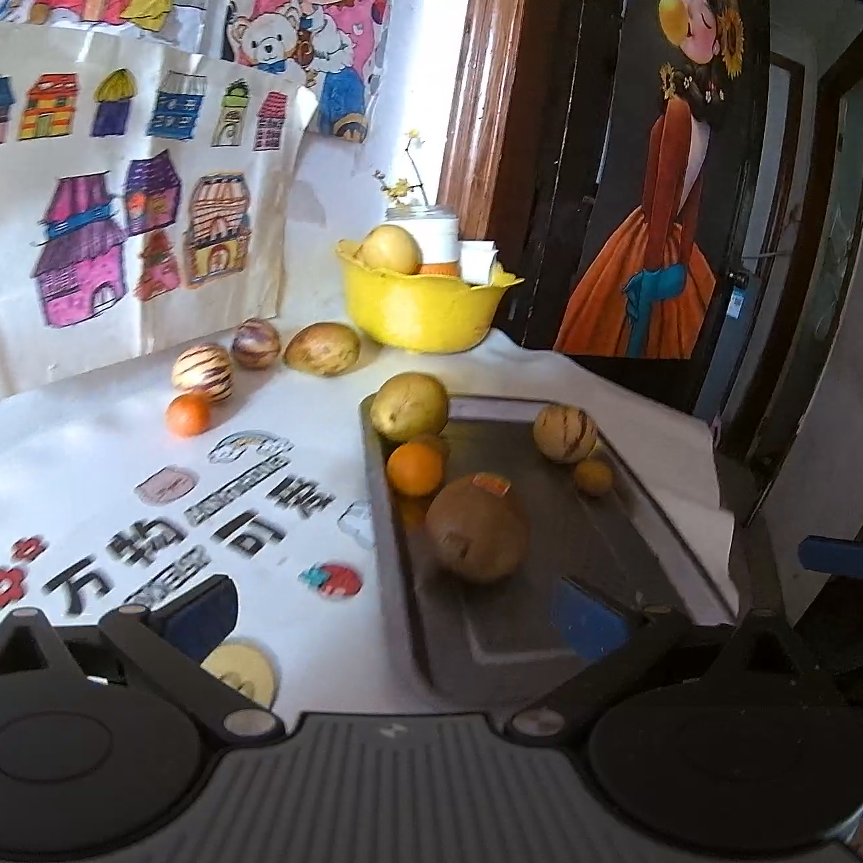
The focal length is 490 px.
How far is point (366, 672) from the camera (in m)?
0.201
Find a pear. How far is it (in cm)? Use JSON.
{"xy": [411, 407], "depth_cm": 34.1}
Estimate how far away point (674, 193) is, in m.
0.837
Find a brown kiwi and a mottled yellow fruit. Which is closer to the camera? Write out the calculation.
Brown kiwi: at (480, 528), depth ≈ 23.7 cm
Mottled yellow fruit: at (322, 347), depth ≈ 43.1 cm
Compare the depths: 23.7 < 43.1
Closer to the camera: brown kiwi
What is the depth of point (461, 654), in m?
0.218
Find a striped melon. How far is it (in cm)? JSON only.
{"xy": [564, 433], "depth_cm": 35.4}
